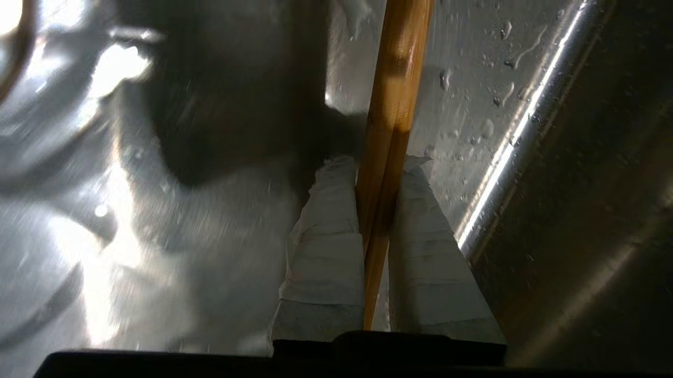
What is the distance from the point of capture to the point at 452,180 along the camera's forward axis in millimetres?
169

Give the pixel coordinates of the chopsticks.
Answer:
(399,69)
